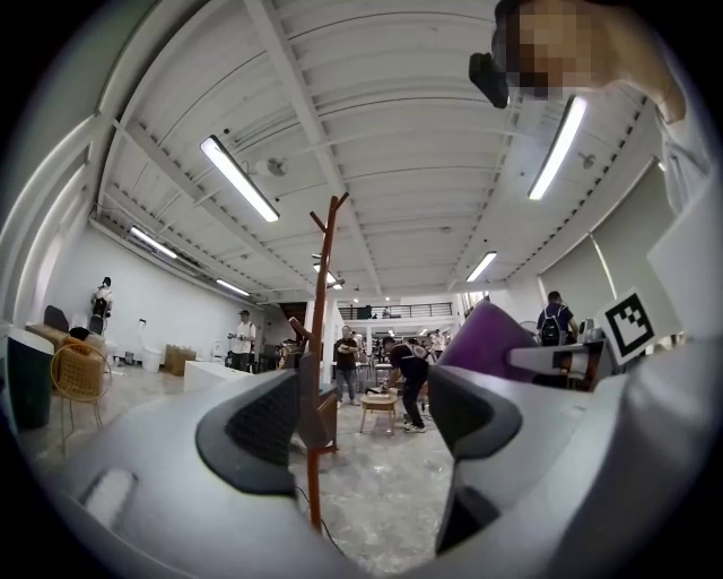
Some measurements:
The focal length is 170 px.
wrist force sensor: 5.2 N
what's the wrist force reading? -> 5.2 N
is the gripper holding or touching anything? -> looks open, with a brown wooden pole near the left jaw; can't tell if it's touching
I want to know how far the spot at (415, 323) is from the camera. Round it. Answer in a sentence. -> The camera is 4.6 m from the spot at (415, 323).
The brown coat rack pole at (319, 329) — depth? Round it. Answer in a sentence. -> It's roughly 0.5 m from the lens.
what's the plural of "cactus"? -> cacti (or cactuses)
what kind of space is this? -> large indoor room, workshop-like
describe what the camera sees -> A fisheye view past two dark-padded gripper jaws shows a brown wooden coat rack in a big white room with several people, chairs and ceiling lights.
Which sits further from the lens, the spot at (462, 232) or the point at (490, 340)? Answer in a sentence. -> The spot at (462, 232) lies farther out.
